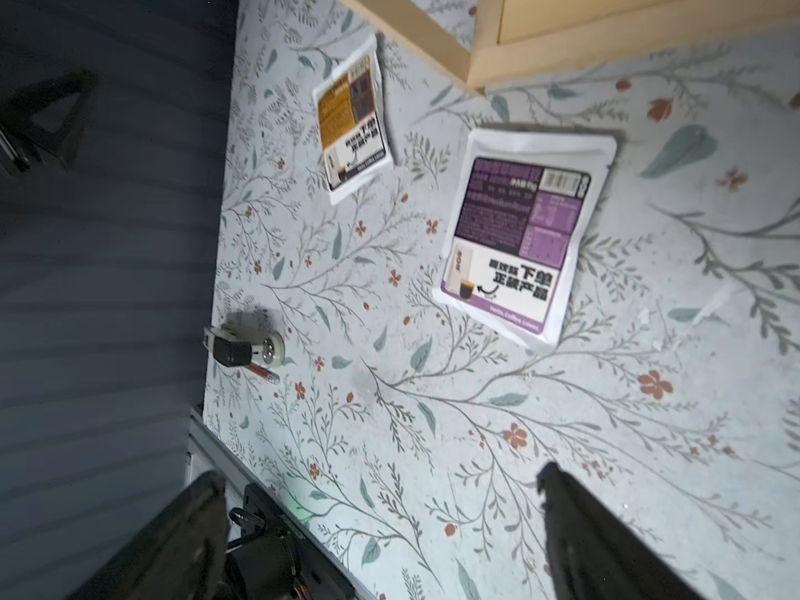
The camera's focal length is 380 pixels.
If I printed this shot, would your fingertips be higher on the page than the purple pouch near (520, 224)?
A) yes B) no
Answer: B
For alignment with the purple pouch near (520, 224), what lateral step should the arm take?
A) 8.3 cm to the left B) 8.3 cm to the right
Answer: B
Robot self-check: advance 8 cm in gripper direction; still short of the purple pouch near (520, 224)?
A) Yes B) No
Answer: A
